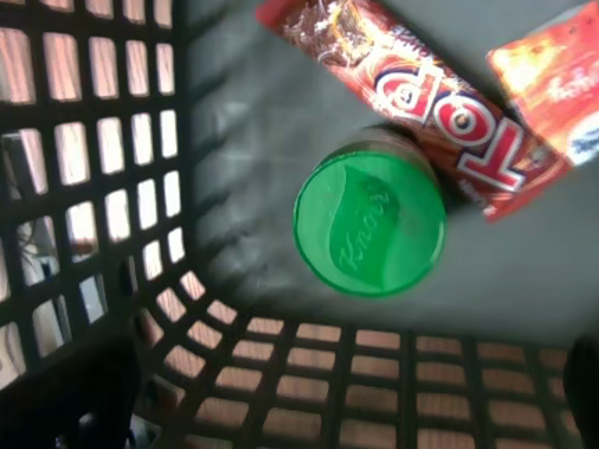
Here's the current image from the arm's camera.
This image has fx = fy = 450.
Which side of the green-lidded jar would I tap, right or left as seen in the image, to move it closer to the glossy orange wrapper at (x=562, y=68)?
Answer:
Left.
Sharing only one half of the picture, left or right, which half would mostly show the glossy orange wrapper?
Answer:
Right.
